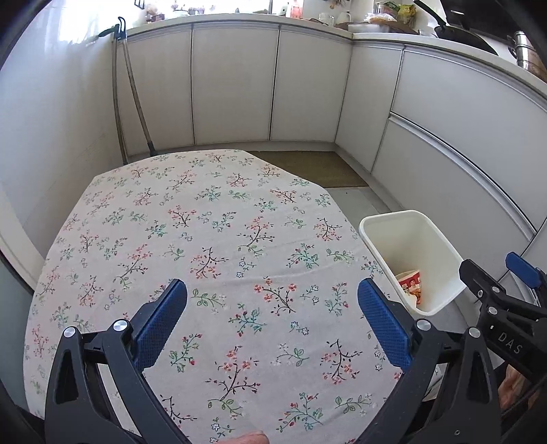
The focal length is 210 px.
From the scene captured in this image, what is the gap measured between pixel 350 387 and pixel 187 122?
112.7cm

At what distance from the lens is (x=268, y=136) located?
1.078 meters

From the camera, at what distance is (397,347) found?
0.061m

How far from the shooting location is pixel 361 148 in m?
0.943

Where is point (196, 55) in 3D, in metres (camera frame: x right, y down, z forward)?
(-0.349, -0.760, 0.678)

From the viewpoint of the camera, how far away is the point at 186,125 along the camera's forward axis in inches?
35.91

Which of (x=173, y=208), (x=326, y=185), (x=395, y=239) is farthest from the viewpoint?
(x=326, y=185)

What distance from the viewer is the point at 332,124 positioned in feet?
3.604

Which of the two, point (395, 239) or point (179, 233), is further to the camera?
point (395, 239)

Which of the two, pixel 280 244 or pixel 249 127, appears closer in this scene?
pixel 280 244

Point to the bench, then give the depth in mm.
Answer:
(212, 219), 349 mm

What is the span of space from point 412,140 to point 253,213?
679 millimetres

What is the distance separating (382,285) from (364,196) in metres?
0.739

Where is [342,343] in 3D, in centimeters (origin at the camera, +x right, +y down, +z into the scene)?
(8.2, 14.2, 21.0)

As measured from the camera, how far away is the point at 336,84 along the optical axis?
3.034ft

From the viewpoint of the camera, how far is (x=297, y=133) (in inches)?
43.15

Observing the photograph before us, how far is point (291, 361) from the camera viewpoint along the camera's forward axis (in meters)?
0.194

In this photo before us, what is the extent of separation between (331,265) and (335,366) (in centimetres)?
14.7
